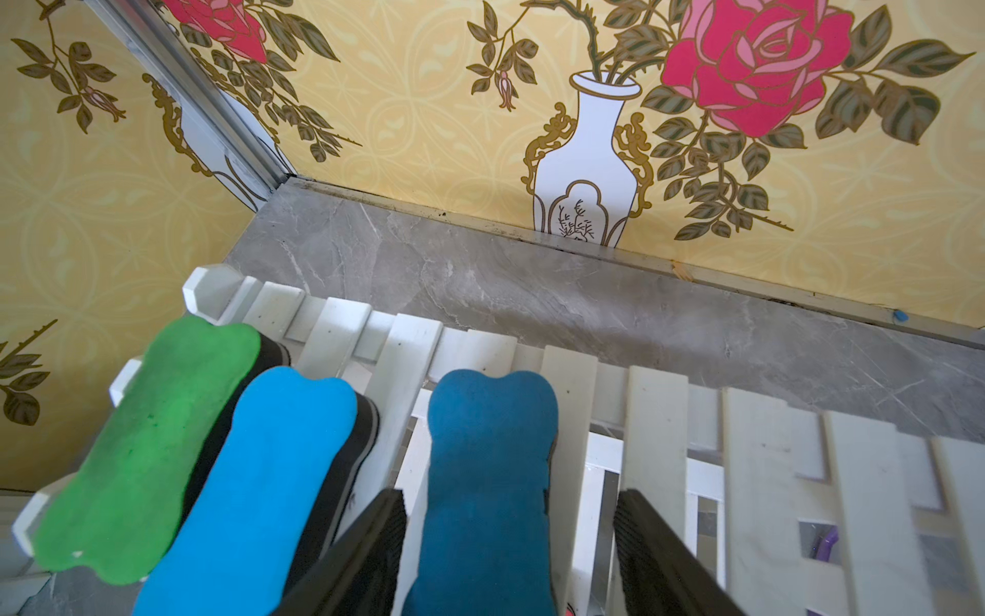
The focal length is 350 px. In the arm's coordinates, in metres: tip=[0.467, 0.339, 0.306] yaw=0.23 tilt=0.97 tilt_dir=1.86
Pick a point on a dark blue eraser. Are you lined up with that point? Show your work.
Dark blue eraser: at (490, 454)
Going straight down, the gripper lands at: (504, 507)
Gap right in the picture ≈ -0.003 m
Gap up in the picture ≈ 0.012 m
Picture right, in the arm's axes = (cos(yaw), sin(yaw)) = (cos(0.23), sin(0.23)) = (0.974, 0.228)
Picture up, in the arm's axes = (-sin(yaw), cos(yaw)) = (-0.228, 0.974)
Move = gap right · picture right + gap up · picture up = -0.003 · (0.974, 0.228) + 0.012 · (-0.228, 0.974) = (-0.006, 0.011) m
Goal = tip + move = (0.467, 0.339) + (-0.006, 0.011) = (0.461, 0.350) m
Length of the move = √((-0.006)² + 0.011²) = 0.013 m
Lined up (within 0.02 m)? 0.013 < 0.02, so yes
